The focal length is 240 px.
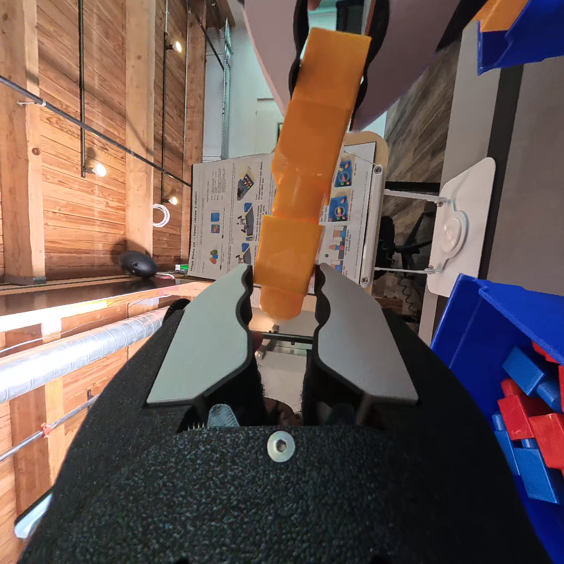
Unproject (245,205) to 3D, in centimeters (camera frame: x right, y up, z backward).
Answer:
(-8.2, 17.0, -52.8)

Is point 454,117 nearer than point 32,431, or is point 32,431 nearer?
point 454,117

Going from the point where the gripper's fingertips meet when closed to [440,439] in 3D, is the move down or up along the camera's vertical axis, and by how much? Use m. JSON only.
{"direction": "down", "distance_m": 0.045}

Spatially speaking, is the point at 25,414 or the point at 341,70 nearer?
the point at 341,70

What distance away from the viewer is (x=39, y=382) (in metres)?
1.519

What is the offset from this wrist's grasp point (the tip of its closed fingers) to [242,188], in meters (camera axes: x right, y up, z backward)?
(-0.089, 0.200, -0.385)

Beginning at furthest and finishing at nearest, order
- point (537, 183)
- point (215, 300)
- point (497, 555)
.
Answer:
point (537, 183), point (215, 300), point (497, 555)

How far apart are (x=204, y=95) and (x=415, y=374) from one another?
5384 millimetres

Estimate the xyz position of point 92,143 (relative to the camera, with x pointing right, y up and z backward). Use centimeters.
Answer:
(-204.6, 149.4, -255.8)

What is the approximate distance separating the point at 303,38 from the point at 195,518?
0.532 feet

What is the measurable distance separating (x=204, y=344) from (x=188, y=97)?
211.09 inches

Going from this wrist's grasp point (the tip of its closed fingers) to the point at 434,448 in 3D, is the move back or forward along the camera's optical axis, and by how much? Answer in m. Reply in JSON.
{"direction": "back", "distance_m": 0.092}

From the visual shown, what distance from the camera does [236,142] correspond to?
4.613 metres

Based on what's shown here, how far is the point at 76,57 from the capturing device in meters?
2.325

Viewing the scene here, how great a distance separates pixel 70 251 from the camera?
7.917 feet

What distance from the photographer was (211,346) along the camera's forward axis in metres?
0.078

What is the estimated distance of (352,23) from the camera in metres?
2.220

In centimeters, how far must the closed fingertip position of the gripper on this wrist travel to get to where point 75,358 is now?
226.0

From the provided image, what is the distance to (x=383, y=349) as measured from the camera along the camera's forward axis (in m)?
0.076

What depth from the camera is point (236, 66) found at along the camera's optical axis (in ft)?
14.697

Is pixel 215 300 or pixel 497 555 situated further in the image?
pixel 215 300

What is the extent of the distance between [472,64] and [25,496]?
3.855m

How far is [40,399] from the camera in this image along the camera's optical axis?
195.2 centimetres

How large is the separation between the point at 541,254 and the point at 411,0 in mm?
312

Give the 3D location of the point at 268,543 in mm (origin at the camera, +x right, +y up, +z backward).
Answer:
(-2, -42, -38)

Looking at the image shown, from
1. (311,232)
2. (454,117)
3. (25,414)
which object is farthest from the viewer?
(25,414)

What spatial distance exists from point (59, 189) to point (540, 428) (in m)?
3.302
